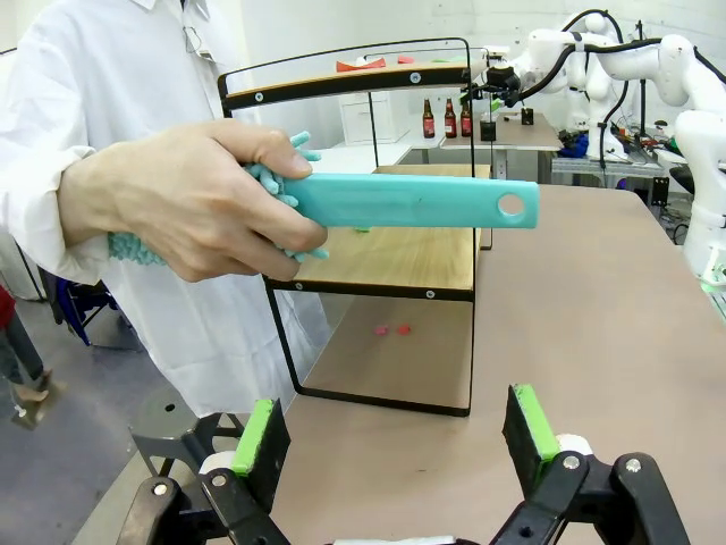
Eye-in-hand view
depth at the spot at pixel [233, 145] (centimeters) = 20.4
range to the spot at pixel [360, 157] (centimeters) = 153.6
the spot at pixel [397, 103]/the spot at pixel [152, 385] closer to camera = spot at pixel [152, 385]
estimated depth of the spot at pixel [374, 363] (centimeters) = 51.5
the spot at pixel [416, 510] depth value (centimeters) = 33.0
